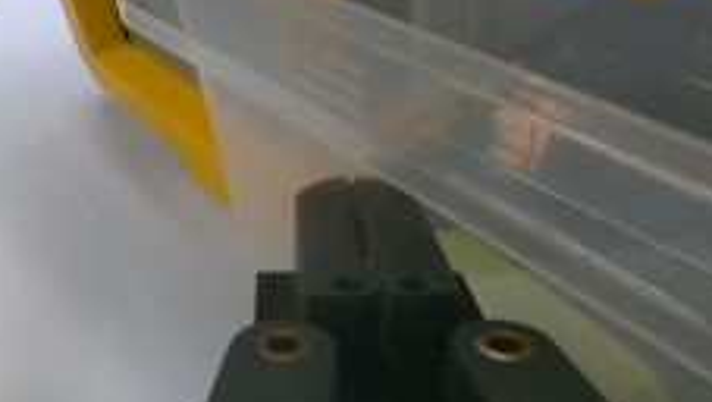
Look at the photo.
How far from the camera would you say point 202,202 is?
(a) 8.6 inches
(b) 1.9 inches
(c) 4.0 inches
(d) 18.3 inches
a
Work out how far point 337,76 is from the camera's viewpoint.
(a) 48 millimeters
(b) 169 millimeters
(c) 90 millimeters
c
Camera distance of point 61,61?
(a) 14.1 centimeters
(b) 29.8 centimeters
b
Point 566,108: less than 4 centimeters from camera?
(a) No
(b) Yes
a
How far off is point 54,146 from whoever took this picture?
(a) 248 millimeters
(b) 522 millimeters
a
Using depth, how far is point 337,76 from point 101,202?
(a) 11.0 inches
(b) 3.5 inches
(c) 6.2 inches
c
